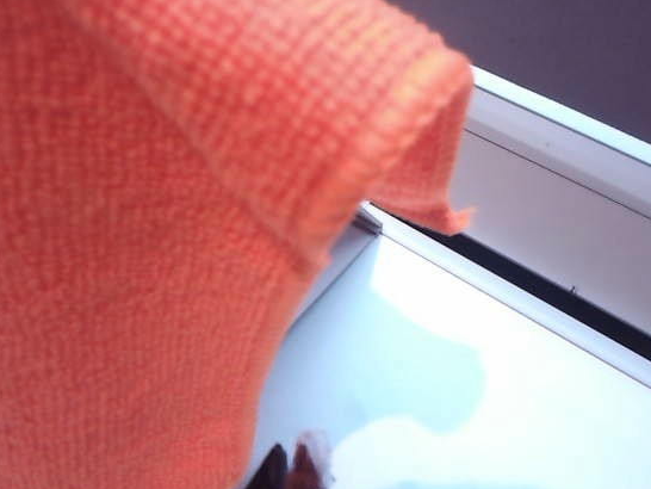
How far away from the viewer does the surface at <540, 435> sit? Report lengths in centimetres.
Approx. 24.4cm
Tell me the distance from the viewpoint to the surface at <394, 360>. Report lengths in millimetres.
Approx. 263mm
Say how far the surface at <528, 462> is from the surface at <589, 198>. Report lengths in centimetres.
Approx. 16.8cm
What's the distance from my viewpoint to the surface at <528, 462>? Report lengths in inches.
Approx. 9.4in
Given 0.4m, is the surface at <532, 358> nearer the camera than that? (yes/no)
Yes
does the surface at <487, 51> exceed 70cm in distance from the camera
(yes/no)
No
